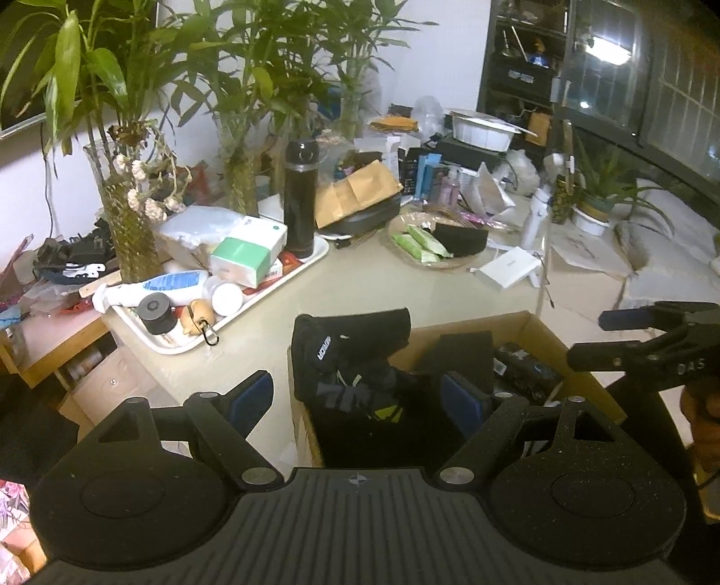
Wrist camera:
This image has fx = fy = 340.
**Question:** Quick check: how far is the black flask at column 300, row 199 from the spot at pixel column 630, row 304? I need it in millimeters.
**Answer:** About 1370 mm apart.

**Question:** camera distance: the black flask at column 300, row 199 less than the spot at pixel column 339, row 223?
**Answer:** Yep

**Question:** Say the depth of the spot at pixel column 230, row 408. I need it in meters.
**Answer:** 0.098 m or so.

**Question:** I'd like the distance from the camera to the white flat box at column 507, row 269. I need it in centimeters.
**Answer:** It's about 65.0 cm away.

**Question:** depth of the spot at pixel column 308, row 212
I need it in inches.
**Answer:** The camera is 23.8 in from the spot at pixel column 308, row 212.

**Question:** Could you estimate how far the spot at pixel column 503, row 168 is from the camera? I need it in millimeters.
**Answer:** Looks like 1022 mm.

